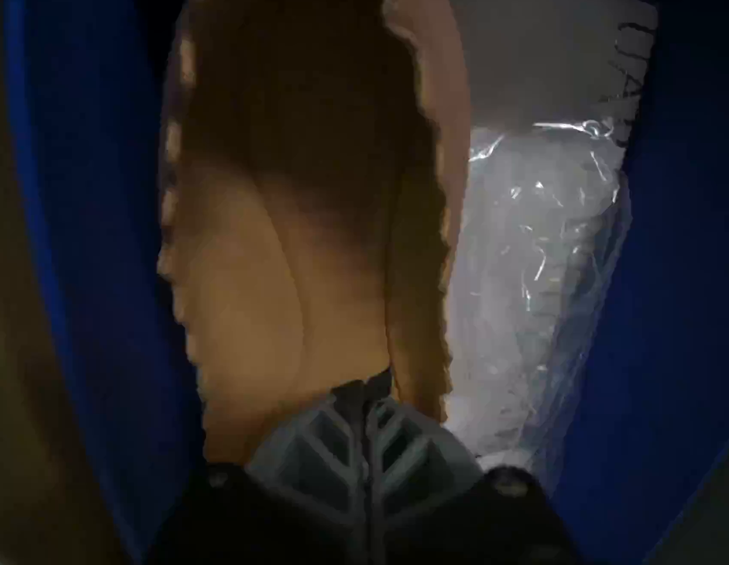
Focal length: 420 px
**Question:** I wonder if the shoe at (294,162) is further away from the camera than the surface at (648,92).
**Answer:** No

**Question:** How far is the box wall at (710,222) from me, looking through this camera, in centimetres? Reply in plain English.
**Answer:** The z-distance from the camera to the box wall at (710,222) is 12 centimetres.

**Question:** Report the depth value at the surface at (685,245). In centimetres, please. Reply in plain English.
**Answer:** The estimated depth of the surface at (685,245) from the camera is 12 centimetres.

